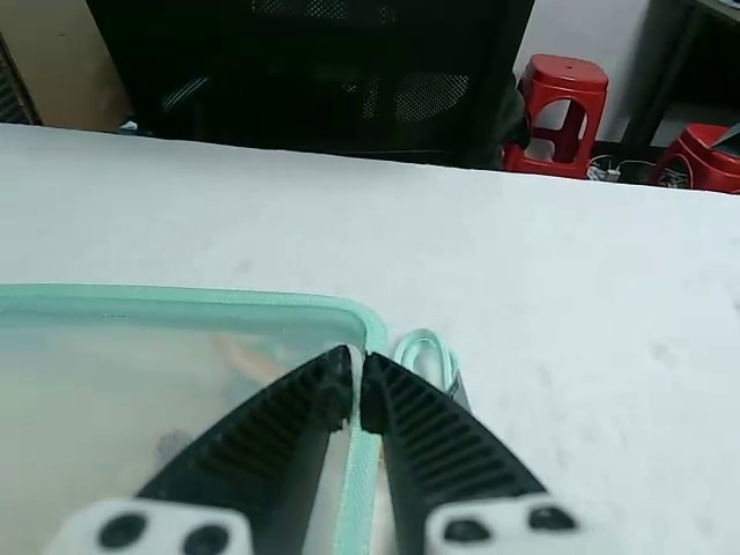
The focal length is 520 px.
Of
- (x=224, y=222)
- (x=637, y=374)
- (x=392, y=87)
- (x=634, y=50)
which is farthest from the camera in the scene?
(x=634, y=50)

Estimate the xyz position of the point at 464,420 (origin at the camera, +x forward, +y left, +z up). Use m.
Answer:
(0.105, -0.017, -0.029)

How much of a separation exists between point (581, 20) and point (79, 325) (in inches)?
70.39

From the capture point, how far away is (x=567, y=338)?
31.1cm

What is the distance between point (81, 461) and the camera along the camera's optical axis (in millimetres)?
219

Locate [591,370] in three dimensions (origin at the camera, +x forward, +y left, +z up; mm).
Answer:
(293, -118, -52)

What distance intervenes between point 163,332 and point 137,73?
0.407m

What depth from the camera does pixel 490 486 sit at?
0.087m

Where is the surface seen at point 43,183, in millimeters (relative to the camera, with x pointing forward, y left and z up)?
(371, 240, 67)

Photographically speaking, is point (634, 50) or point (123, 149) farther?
point (634, 50)

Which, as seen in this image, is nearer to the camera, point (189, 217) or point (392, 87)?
point (189, 217)

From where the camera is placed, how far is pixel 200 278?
31.4 centimetres

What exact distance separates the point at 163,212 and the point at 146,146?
99mm

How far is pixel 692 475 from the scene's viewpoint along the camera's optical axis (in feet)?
0.816

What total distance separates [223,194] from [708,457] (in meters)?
0.340

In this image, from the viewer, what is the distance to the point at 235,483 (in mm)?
88

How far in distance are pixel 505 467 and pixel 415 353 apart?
0.196 meters

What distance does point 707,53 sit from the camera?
1.585 m

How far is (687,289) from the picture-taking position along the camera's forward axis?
0.360 metres

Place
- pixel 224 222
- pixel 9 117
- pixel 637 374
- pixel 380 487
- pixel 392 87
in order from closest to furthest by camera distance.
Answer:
pixel 380 487 < pixel 637 374 < pixel 224 222 < pixel 392 87 < pixel 9 117

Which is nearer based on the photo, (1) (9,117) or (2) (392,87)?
(2) (392,87)

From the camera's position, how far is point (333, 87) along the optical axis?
537 millimetres

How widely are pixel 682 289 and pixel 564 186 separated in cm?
13.6
